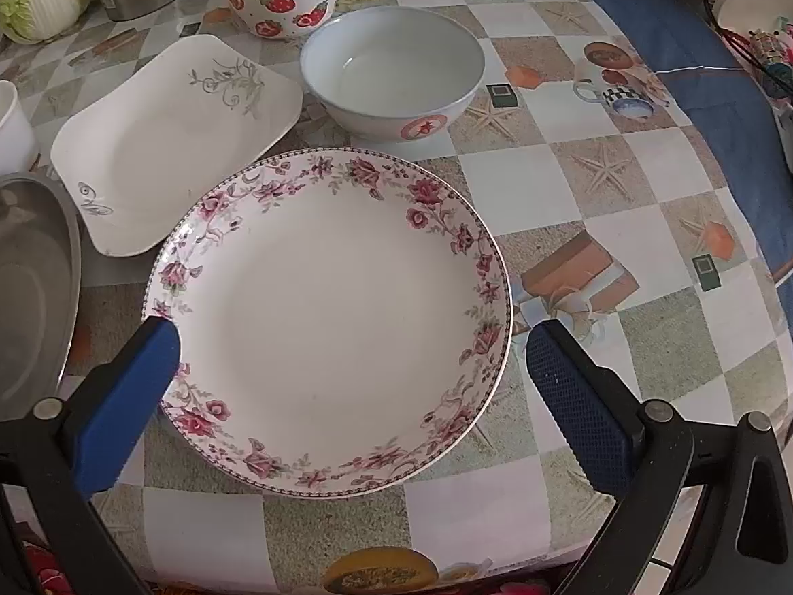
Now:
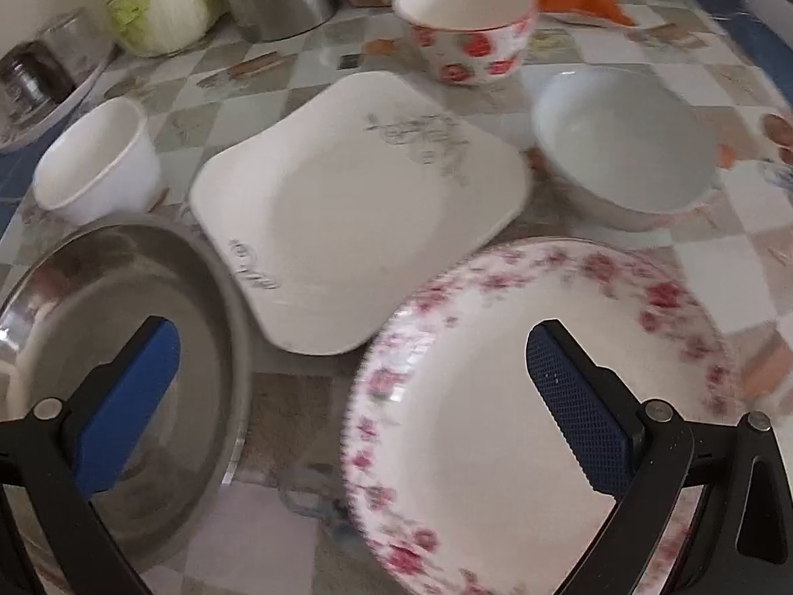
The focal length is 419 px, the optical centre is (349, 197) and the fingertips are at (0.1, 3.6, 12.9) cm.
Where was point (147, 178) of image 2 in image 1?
[23, 145]
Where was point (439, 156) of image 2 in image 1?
[243, 99]
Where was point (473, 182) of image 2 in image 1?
[263, 115]
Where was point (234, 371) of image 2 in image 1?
[73, 282]
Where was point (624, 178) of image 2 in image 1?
[389, 95]
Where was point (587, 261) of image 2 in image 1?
[350, 167]
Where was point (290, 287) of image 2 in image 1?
[121, 212]
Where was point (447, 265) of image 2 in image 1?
[227, 177]
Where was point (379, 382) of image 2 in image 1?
[172, 274]
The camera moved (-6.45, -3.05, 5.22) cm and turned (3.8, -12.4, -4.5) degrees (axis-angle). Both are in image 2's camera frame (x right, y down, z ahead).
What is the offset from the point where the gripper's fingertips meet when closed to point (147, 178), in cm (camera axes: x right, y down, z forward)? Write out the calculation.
In image 1: (23, 145)
Lens distortion: too large to triangulate
Depth by eye ≈ 29.2 cm
Right of the camera ≈ -15.3 cm
Down from the camera ≈ -1.5 cm
From the fingertips = (right, down, depth) − fingertips = (-15.3, -1.5, 29.2) − (0.1, 3.6, 12.9) = (-15.4, -5.1, 16.3) cm
Between the fingers? no
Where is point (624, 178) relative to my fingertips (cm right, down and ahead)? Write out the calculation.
In image 1: (389, 95)
Lens distortion: too large to triangulate
Depth by eye ≈ 21.1 cm
Right of the camera ≈ 16.4 cm
Down from the camera ≈ -1.2 cm
From the fingertips = (right, down, depth) − fingertips = (16.4, -1.2, 21.1) − (0.1, 3.6, 12.9) = (16.3, -4.8, 8.2) cm
Between the fingers? no
